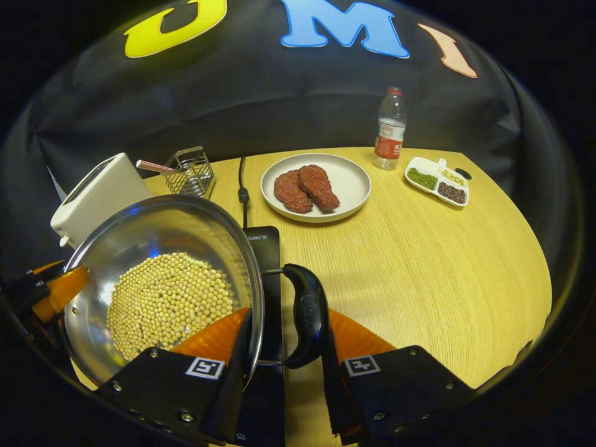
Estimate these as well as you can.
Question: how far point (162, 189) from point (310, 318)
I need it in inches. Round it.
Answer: 20 inches

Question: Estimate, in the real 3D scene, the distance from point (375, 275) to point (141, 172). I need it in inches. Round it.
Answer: 26 inches

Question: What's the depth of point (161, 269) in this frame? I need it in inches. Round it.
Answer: 8 inches

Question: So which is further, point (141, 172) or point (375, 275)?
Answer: point (141, 172)

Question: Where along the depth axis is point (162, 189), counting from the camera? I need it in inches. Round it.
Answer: 17 inches

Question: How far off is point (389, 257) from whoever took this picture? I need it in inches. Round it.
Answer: 11 inches

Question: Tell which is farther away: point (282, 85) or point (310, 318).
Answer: point (282, 85)

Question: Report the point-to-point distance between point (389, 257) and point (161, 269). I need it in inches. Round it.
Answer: 12 inches

